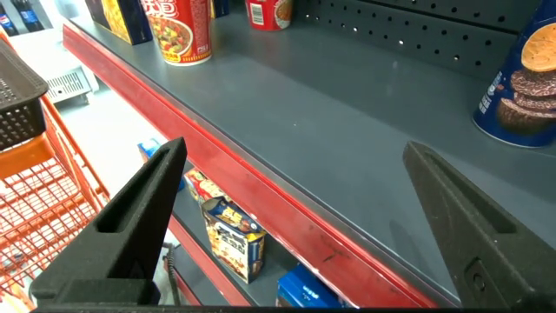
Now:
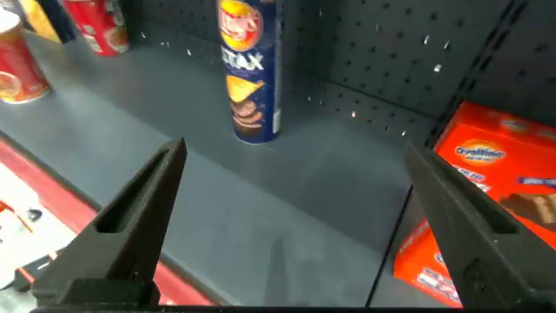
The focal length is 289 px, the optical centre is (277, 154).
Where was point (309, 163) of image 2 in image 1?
out of view
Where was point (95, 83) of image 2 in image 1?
[258, 54]
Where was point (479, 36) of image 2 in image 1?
out of view
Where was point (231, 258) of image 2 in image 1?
out of view
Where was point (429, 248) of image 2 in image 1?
out of view
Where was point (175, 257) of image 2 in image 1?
hidden
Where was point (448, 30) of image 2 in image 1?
out of view
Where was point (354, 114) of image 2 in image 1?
out of view
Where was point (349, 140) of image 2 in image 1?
out of view
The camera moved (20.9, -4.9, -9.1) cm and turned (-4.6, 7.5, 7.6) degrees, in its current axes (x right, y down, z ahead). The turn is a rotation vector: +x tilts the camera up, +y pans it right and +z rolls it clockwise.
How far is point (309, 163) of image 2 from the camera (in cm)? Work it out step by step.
Same point in image 1: out of view, so can't triangulate
Estimated depth ≈ 39.2 cm
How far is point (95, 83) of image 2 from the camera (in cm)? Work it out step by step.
Same point in image 1: (258, 54)
Lens distortion: small
Corrected for the turn = (258, 54) rotated by (4.6, -7.5, -7.6) degrees = (203, 31)
Disparity in x = 203 − 95 = 108 px
Pixels from centre = 203 − 277 = -74 px
Depth = (focal length × move right − pixels from centre × move ahead) ÷ disparity = (289 × 20.9 − (-74) × (-9.1)) ÷ 108 = (6040.1 − 673.4) ÷ 108 = 5366.7 ÷ 108 = 49.7 cm
